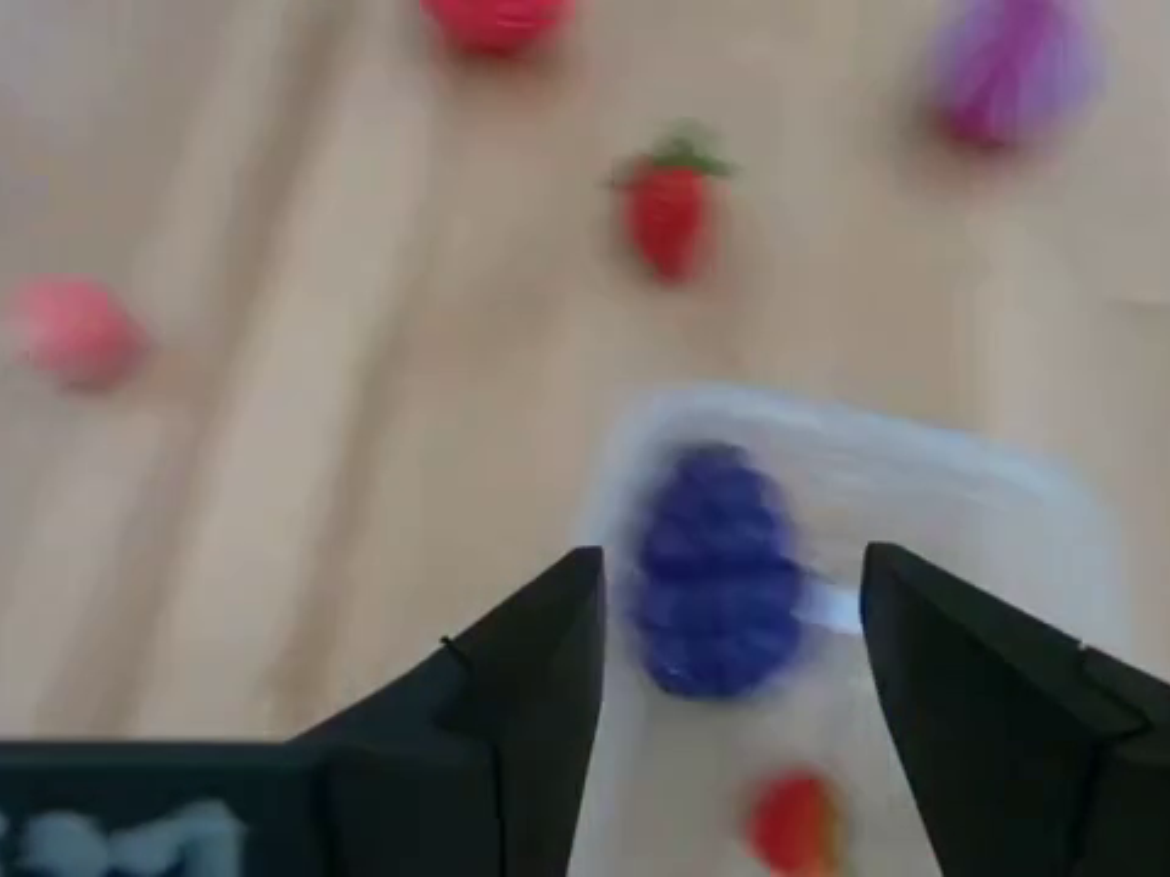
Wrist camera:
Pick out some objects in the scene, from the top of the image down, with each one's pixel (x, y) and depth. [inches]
- pink ball: [1007, 71], 10.1 in
- red toy strawberry: [666, 191], 9.6 in
- pink ball: [74, 330], 9.0 in
- purple toy grapes: [717, 595], 7.1 in
- clear plastic container: [671, 785], 8.1 in
- red toy fruit: [793, 824], 7.6 in

